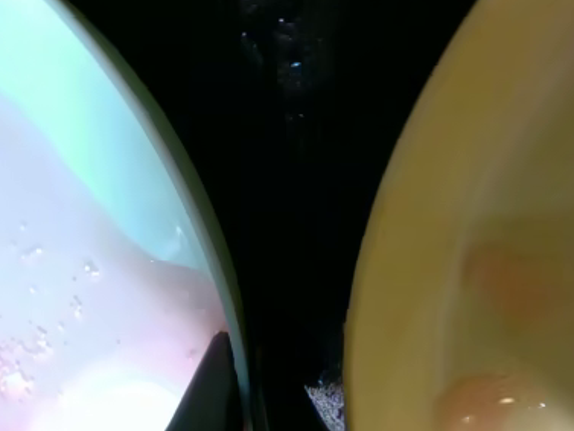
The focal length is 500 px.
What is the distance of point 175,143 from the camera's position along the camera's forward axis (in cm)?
8.8

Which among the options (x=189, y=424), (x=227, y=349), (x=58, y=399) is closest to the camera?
(x=189, y=424)

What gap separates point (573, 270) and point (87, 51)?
3.35 inches

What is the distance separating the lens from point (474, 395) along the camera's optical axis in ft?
0.273

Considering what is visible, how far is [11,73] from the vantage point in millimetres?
91

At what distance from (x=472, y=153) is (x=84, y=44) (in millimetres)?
67

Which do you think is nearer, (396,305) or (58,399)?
(396,305)

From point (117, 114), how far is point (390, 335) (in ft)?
0.199

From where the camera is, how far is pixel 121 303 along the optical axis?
0.102 m

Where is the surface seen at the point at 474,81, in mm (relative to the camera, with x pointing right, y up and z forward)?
(25, 18, 68)

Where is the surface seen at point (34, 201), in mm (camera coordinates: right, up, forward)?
(-54, 3, 100)

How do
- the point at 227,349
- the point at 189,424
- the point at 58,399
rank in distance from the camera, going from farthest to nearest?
the point at 58,399 > the point at 227,349 > the point at 189,424

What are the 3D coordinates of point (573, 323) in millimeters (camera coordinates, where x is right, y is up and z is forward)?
(41, -16, 77)

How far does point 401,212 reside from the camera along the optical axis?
0.075 metres

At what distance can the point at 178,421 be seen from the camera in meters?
0.066

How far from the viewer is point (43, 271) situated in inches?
4.14

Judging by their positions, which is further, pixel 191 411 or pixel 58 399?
pixel 58 399

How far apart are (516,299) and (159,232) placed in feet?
0.201

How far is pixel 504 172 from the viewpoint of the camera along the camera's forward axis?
7.2 cm

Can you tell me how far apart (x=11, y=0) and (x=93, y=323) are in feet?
0.221

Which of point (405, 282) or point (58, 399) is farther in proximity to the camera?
point (58, 399)

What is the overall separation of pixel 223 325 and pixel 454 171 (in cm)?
5.1

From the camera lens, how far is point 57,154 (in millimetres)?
95
